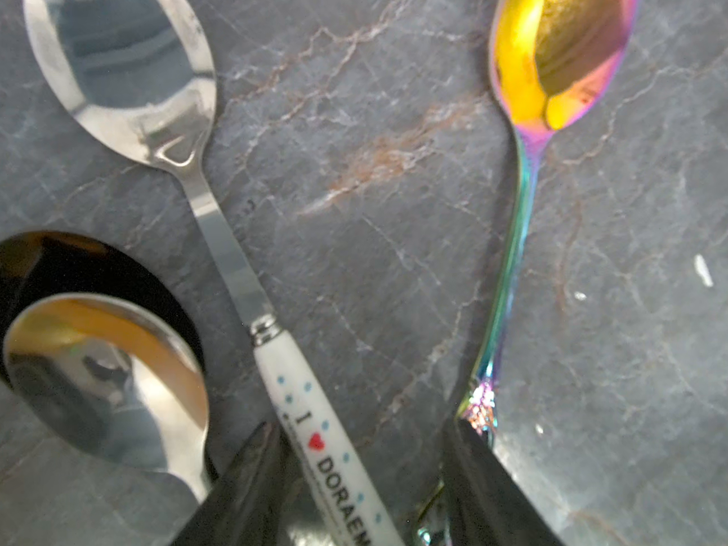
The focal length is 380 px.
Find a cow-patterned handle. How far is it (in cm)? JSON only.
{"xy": [364, 532], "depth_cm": 8.9}
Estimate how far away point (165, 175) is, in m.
0.098
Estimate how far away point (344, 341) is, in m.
0.100
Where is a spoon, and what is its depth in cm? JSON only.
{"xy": [116, 34], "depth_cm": 9.3}
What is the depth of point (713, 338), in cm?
10.6
